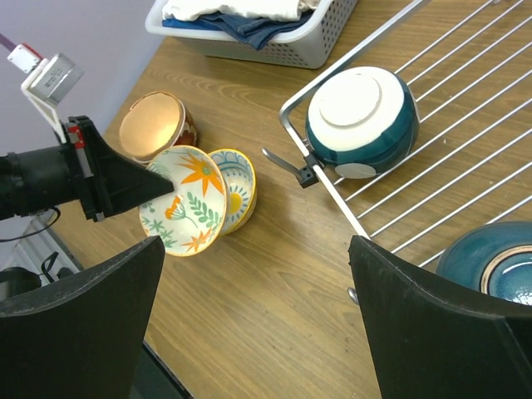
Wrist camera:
the teal bowl seen at (362,120), width
Answer in metres.
0.10 meters or so.
I'd like the distance from the camera to the teal bowl seen at (362,120). Answer in metres.
About 0.29 meters from the camera.
What distance is the floral bowl seen at (187,216) from the camera at in metres?
It's about 0.40 meters away.
